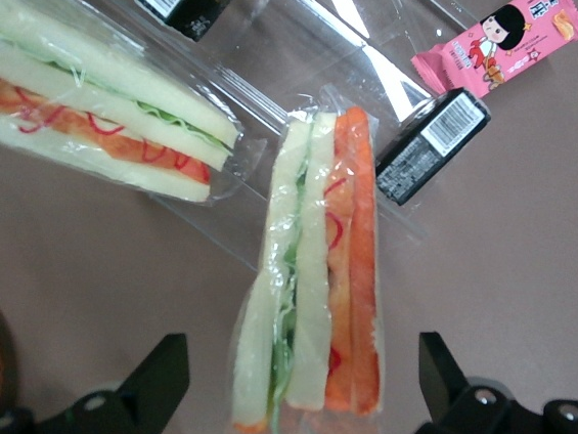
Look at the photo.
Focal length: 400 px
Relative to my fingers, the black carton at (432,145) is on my right.
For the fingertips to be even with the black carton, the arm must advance 8 centimetres.
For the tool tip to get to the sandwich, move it 0 centimetres to the right, 2 centimetres up and 0 centimetres forward.
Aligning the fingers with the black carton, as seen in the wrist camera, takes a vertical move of 8 centimetres up.
